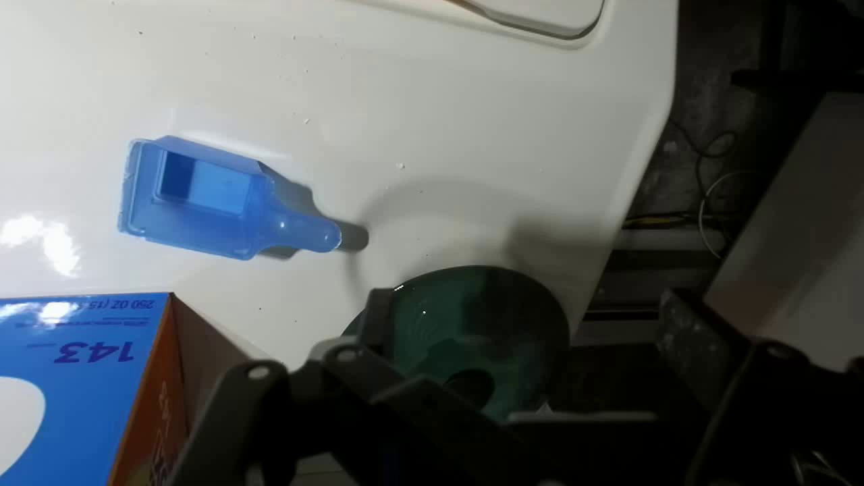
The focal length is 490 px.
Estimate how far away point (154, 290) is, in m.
0.367
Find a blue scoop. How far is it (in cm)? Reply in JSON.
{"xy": [229, 225], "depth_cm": 33.2}
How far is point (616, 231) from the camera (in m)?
0.432
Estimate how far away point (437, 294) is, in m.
0.414
